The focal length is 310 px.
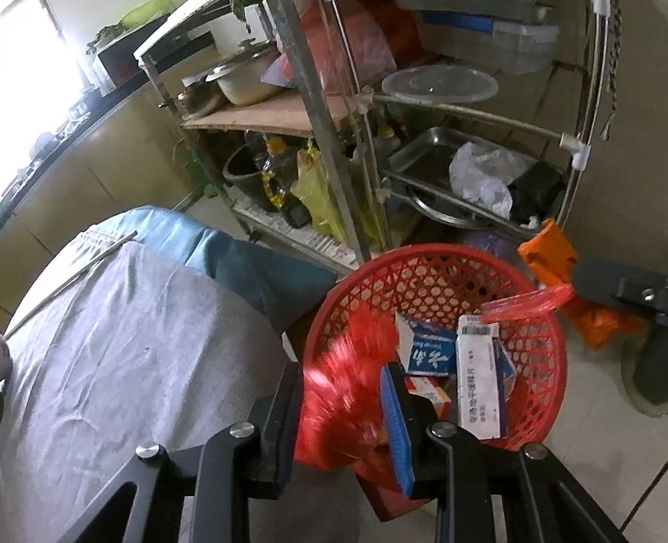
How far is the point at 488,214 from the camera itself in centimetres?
39.8

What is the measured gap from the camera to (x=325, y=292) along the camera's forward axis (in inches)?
19.00

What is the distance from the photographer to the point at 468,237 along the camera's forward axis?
2.135ft

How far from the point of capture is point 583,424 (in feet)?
1.77

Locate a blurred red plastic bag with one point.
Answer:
[341, 389]

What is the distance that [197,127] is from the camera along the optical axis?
751 mm

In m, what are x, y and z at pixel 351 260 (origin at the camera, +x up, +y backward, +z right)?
(0.028, -0.793, 0.044)

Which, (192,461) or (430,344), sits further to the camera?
(430,344)

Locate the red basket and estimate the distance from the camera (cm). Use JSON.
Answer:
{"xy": [537, 401], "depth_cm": 22.0}

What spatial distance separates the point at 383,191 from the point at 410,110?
401 mm

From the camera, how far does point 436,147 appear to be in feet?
1.91

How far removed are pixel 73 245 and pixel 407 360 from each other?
2.287ft

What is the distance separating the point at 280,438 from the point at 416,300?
12.09 inches

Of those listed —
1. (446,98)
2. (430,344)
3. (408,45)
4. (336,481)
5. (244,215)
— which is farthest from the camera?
(244,215)

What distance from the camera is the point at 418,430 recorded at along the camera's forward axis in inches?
3.02

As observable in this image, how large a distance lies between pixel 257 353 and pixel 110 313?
0.24m

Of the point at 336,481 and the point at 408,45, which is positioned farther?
the point at 408,45

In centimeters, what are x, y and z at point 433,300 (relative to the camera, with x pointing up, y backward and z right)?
(-3.4, -35.9, 11.9)

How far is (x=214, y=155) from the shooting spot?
1.10m
